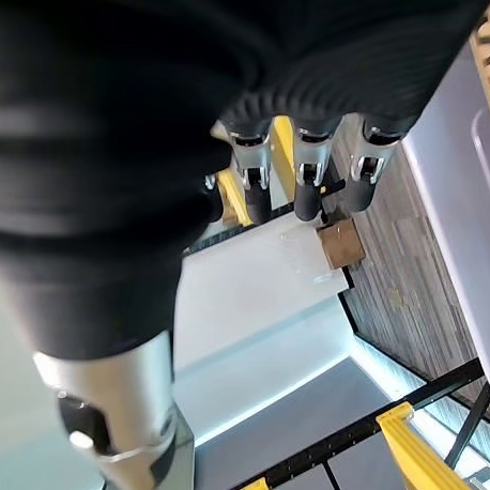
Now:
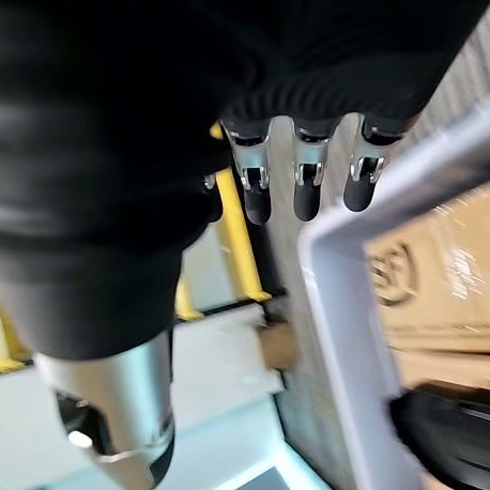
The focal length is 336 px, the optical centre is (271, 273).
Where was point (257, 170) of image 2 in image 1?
on the gripper
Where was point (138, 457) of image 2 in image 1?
on the gripper
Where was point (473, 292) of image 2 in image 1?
out of view
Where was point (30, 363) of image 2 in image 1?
hidden
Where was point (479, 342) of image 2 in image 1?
out of view
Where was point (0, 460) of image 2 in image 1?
hidden
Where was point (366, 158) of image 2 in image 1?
on the gripper
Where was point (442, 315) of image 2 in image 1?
out of view
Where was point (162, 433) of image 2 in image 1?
on the gripper
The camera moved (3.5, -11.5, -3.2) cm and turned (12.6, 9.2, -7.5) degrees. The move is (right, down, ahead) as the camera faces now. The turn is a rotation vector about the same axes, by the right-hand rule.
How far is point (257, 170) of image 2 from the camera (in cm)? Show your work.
Same point in image 1: it moves with the camera, so can't triangulate
Depth by eye ≈ 15.4 cm
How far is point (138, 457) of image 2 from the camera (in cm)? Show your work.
Same point in image 1: it moves with the camera, so can't triangulate
Depth by eye ≈ 8.3 cm
